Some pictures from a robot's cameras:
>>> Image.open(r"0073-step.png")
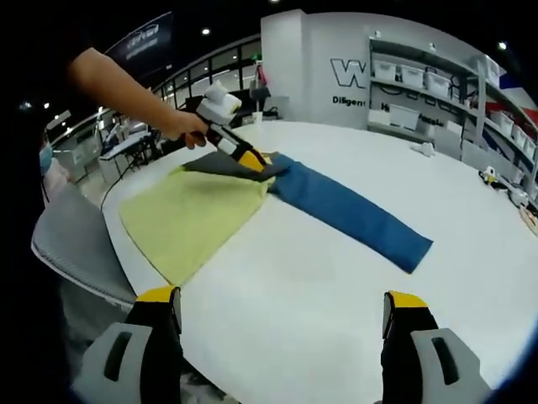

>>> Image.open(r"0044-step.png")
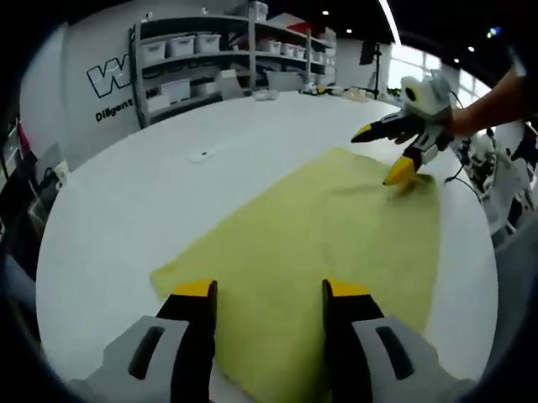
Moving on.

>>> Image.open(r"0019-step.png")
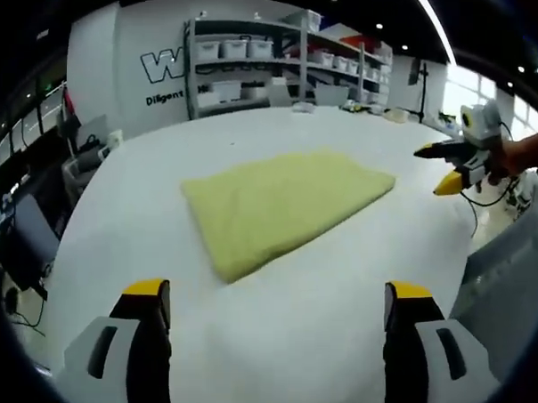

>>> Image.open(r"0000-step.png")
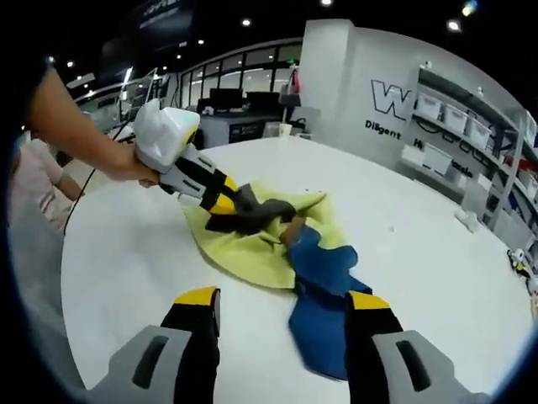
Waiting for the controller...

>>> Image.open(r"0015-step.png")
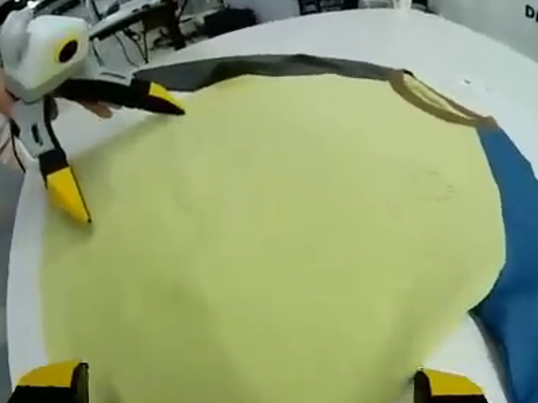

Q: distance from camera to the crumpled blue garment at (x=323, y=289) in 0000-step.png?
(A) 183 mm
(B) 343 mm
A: (A) 183 mm
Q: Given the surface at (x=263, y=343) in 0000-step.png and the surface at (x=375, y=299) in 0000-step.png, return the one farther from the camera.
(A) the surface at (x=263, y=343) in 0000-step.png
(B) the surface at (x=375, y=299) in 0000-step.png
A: (A) the surface at (x=263, y=343) in 0000-step.png
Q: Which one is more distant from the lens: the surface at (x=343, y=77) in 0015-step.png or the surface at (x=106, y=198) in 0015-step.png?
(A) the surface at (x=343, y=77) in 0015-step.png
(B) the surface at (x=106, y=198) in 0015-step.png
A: (A) the surface at (x=343, y=77) in 0015-step.png
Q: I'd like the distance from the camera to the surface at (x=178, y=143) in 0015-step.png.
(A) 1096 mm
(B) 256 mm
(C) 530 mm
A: (B) 256 mm
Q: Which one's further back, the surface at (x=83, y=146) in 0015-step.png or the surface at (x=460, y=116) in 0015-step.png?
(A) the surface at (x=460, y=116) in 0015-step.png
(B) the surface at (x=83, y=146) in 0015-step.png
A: (B) the surface at (x=83, y=146) in 0015-step.png
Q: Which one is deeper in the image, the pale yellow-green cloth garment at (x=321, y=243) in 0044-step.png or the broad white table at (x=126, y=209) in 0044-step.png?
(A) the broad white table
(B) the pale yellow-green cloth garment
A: (A) the broad white table
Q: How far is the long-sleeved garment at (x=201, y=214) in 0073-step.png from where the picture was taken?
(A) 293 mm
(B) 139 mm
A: (A) 293 mm
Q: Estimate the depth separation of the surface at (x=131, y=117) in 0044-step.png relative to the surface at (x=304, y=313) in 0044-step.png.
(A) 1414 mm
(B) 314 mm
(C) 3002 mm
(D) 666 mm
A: (A) 1414 mm
